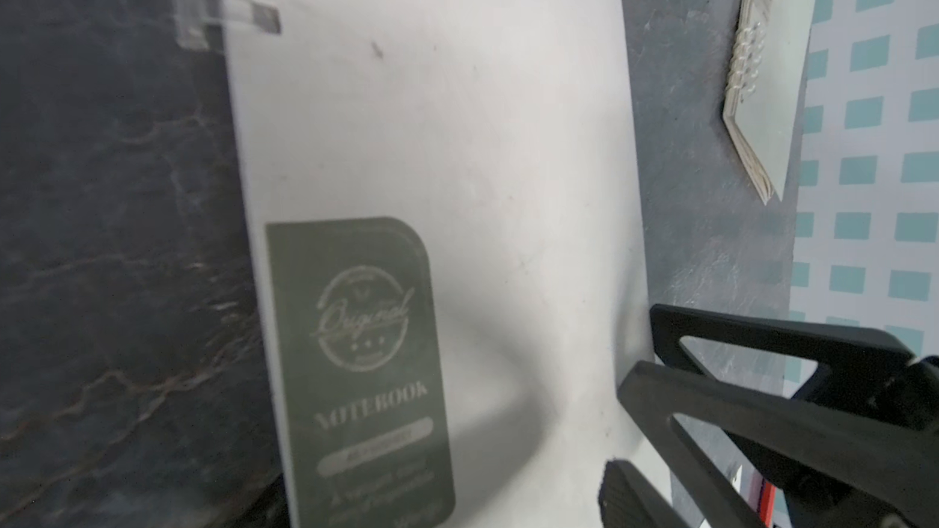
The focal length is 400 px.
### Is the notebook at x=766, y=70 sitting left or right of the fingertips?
Right

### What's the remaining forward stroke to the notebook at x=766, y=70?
About 25.8 centimetres

